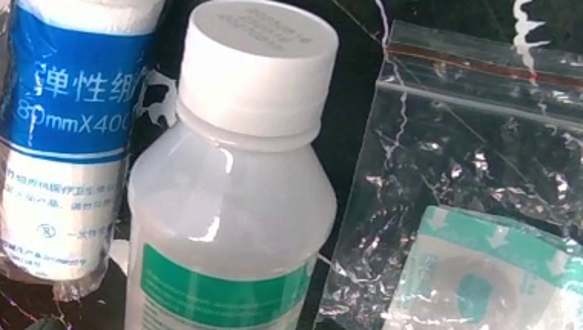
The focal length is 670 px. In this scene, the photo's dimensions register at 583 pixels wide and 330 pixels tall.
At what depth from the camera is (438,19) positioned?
0.477 feet

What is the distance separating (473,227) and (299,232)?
5.0 centimetres

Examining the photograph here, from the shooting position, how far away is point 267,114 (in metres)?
0.121

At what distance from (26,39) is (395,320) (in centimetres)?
11.2

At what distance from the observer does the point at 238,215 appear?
0.127 meters

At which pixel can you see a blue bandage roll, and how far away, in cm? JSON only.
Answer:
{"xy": [55, 163], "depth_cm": 14.7}

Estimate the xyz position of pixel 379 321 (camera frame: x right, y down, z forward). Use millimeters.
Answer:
(23, 42, 178)

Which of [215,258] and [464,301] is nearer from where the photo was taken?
[215,258]

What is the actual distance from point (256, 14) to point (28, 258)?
0.089 m

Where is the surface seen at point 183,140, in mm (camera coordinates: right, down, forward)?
(-21, -5, 130)

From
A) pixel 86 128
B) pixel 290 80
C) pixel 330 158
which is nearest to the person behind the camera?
pixel 290 80

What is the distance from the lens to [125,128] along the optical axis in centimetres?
15.2

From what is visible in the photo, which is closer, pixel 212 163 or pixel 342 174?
pixel 212 163

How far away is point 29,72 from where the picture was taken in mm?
136

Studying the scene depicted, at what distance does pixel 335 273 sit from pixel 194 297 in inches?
2.27

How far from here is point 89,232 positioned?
165 mm

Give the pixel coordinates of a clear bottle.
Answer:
(232, 224)

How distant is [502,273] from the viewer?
0.528 ft

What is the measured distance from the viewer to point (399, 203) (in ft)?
0.548
